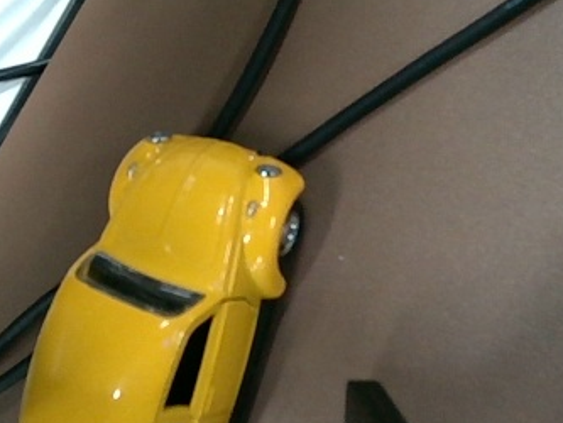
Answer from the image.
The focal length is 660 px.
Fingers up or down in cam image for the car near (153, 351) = up
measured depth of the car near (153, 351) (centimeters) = 13.6
